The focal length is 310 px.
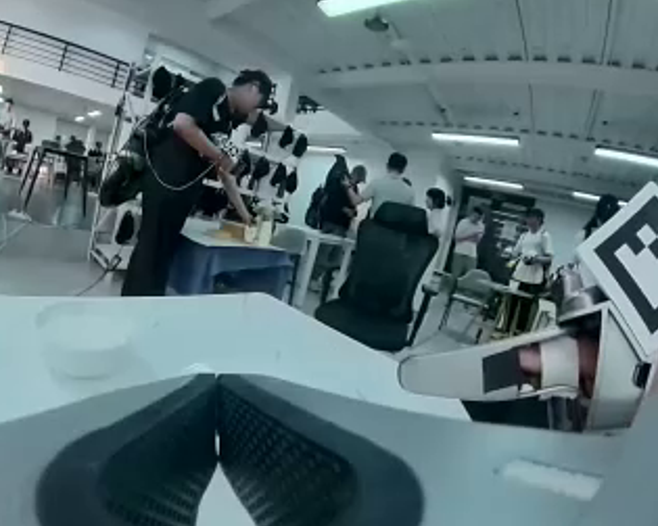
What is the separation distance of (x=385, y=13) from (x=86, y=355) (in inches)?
133.51

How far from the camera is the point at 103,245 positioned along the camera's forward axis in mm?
2346

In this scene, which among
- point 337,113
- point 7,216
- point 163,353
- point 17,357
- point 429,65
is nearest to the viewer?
point 17,357

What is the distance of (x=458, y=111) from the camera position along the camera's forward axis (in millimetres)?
4368

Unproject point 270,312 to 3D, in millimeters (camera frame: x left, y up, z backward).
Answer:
(108, -95, -605)

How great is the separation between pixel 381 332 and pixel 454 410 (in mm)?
1390

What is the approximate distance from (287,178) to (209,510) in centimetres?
342.3

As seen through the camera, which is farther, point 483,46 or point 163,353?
point 483,46

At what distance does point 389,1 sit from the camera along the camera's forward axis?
73.84 inches

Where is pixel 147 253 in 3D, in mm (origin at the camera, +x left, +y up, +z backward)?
(887, 31, -1391)

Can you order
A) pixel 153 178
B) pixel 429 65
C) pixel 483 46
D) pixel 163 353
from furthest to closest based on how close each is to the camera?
pixel 429 65, pixel 483 46, pixel 153 178, pixel 163 353

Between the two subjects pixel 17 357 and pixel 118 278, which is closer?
pixel 17 357

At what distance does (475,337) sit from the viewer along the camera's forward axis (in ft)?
13.307

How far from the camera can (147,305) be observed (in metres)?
0.424

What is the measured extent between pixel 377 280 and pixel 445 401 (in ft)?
5.421

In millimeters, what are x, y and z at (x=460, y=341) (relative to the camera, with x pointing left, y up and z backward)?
(-1492, -875, -3707)

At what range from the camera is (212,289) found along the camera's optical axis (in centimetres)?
158.1

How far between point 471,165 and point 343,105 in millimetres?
2355

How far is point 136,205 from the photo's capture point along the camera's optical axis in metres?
2.102

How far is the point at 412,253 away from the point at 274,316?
1.622 meters

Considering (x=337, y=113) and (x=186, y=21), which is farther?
(x=337, y=113)

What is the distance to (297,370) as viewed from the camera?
0.418 metres

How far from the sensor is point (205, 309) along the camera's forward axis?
0.502 meters
